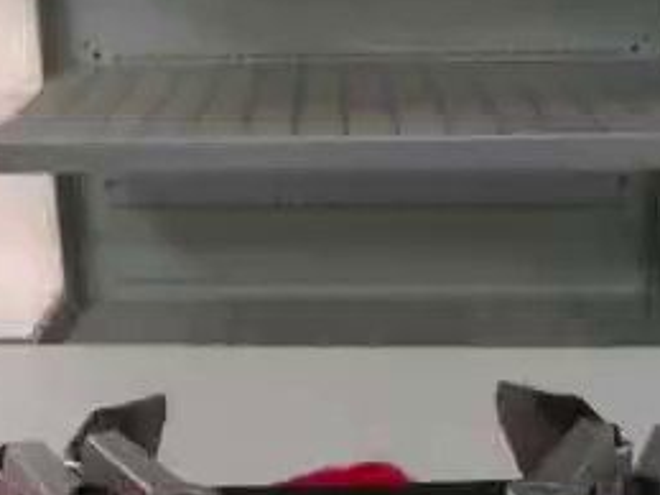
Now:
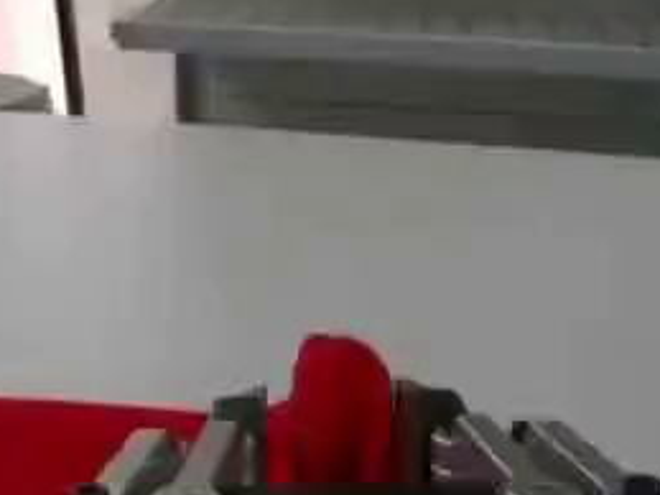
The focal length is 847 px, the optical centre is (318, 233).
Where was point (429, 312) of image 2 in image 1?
out of view
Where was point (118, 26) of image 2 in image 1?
out of view
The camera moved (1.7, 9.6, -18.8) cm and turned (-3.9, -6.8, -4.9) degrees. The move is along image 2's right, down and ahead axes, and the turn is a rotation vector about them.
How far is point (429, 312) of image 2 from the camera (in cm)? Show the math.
Same point in image 1: out of view, so can't triangulate
Estimated depth ≈ 38.4 cm
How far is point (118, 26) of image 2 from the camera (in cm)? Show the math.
Same point in image 1: out of view, so can't triangulate
Estimated depth ≈ 115.2 cm
